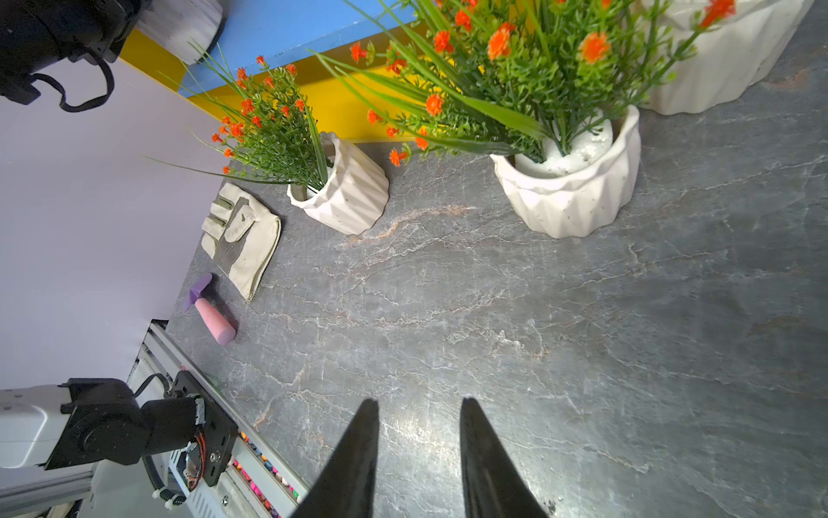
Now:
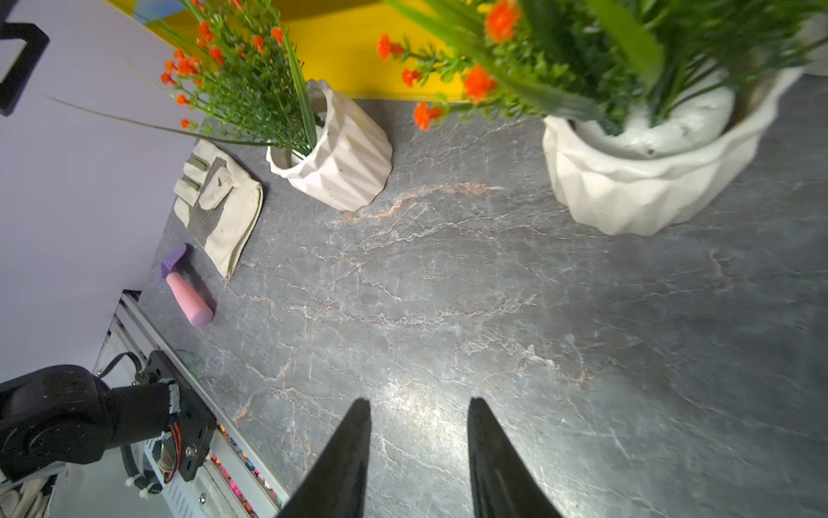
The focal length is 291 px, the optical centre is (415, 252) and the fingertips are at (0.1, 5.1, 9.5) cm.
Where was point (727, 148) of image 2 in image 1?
[600, 167]
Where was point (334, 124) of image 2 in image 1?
[340, 165]
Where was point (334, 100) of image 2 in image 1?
[340, 146]
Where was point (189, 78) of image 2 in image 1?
[235, 138]
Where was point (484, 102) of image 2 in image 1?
[430, 150]
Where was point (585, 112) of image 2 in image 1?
[506, 150]
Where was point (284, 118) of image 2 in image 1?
[303, 162]
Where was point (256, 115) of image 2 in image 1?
[282, 161]
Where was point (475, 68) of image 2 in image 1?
[426, 128]
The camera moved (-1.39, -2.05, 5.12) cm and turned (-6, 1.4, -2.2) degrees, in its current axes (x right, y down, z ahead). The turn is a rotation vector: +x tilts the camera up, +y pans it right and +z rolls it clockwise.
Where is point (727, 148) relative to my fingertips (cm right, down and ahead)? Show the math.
Match in image 1: (600, 167)
Lens distortion: small
Corrected for the turn = (600, 167) rotated by (6, -1.4, 2.2) degrees = (600, 142)
Disparity in x = 600 − 727 = -127 px
Pixels from centre = 600 − 415 = 185 px
Depth = (focal length × move right − pixels from centre × move ahead) / disparity = (291 × (-1.39) − 185 × 5.12) / (-127) = (-404.49 − 947.2) / (-127) = -1351.69 / (-127) = 10.6 cm
Right of the camera ≈ 11.4 cm
Down from the camera ≈ -3.5 cm
From the fingertips = (right, down, depth) − fingertips = (11.4, -3.5, 10.6) − (0.1, 5.1, 9.5) = (11.3, -8.6, 1.1) cm
Between the fingers? no
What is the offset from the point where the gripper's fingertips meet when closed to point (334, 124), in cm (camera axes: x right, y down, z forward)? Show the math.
Match in image 1: (340, 165)
Lens distortion: small
Corrected for the turn = (340, 165) rotated by (6, -1.4, 2.2) degrees = (333, 127)
Disparity in y = 127 − 124 = 3 px, too small to triangulate
Depth ≈ 22.8 cm
Right of the camera ≈ -6.4 cm
Down from the camera ≈ -9.3 cm
From the fingertips = (right, down, depth) − fingertips = (-6.4, -9.3, 22.8) − (0.1, 5.1, 9.5) = (-6.5, -14.4, 13.3) cm
Between the fingers? no
